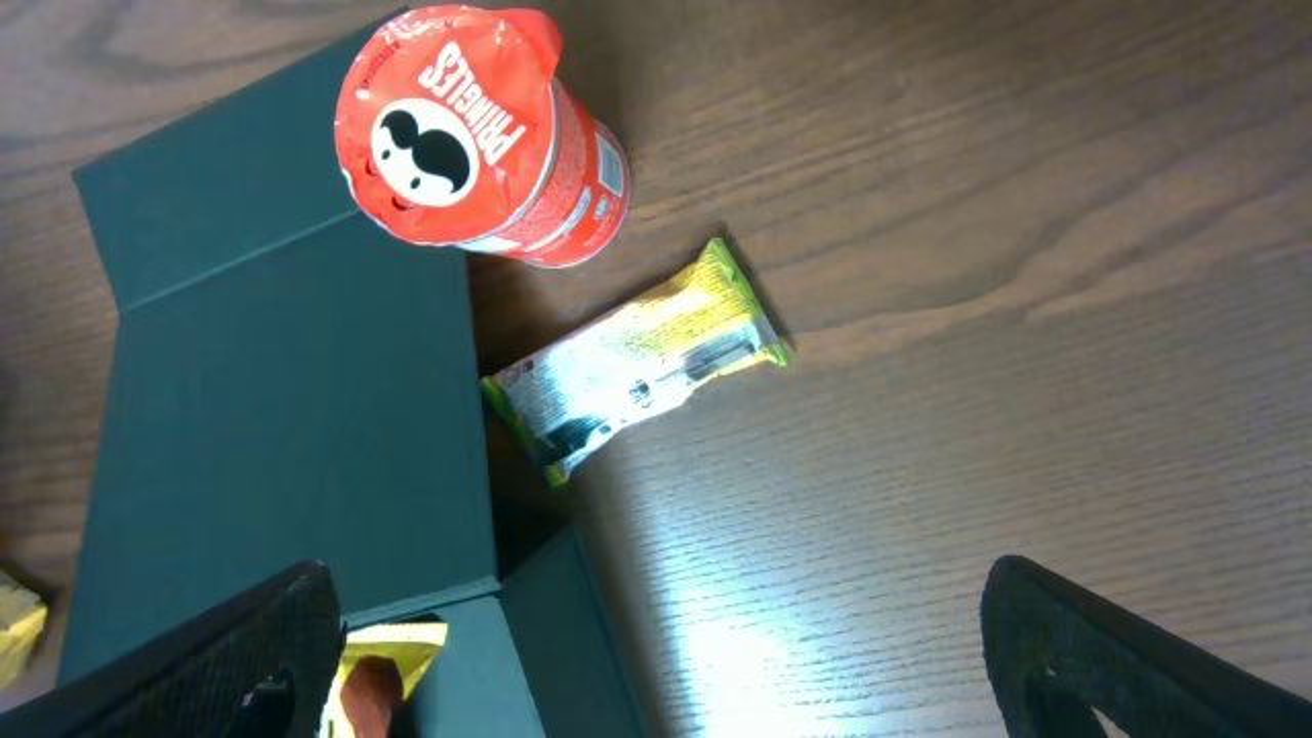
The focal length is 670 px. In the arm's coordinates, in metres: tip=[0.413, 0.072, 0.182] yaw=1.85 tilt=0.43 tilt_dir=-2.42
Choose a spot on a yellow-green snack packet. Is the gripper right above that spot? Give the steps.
Yellow-green snack packet: at (689, 335)
Where the gripper would land: (738, 428)
Gap right in the image ~ -0.018 m
Gap up in the image ~ 0.039 m
Image right, in the arm's axes = (cos(yaw), sin(yaw)) = (cos(1.85), sin(1.85)) = (-0.276, 0.961)
Image up, in the arm's axes = (-sin(yaw), cos(yaw)) = (-0.961, -0.276)
Move = gap right * image right + gap up * image up = -0.018 * (-0.276, 0.961) + 0.039 * (-0.961, -0.276) = (-0.033, -0.028) m
Goal = tip + move = (0.413, 0.072) + (-0.033, -0.028) = (0.380, 0.044) m
Length of the move = sqrt((-0.033)**2 + (-0.028)**2) = 0.043 m
Lined up (within 0.02 m)? 0.043 >= 0.02, so no
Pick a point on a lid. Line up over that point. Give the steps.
Lid: at (443, 126)
Where the gripper would land: (738, 428)
Gap right in the image ~ -0.081 m
Gap up in the image ~ 0.101 m
Image right, in the arm's axes = (cos(yaw), sin(yaw)) = (cos(1.85), sin(1.85)) = (-0.276, 0.961)
Image up, in the arm's axes = (-sin(yaw), cos(yaw)) = (-0.961, -0.276)
Move = gap right * image right + gap up * image up = -0.081 * (-0.276, 0.961) + 0.101 * (-0.961, -0.276) = (-0.075, -0.106) m
Goal = tip + move = (0.413, 0.072) + (-0.075, -0.106) = (0.338, -0.034) m
Length of the move = sqrt((-0.075)**2 + (-0.106)**2) = 0.130 m
Lined up already (within 0.02 m)? 0.130 >= 0.02, so no
